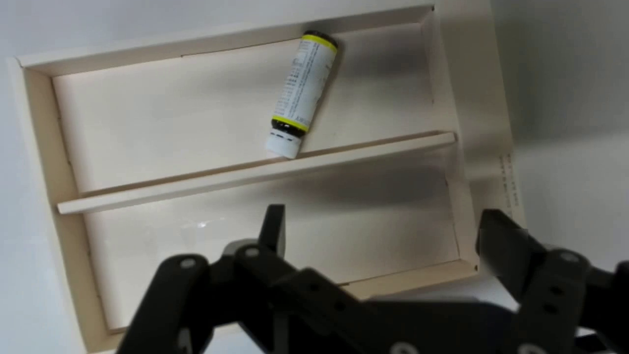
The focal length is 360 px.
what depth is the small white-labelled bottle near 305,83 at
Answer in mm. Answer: 234 millimeters.
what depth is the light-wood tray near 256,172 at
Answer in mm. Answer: 228 millimeters.
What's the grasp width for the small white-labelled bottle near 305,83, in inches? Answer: 1.0 inches.
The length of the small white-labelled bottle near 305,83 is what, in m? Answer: 0.085 meters.
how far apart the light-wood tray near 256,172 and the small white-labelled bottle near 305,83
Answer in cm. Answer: 6.6 centimeters.
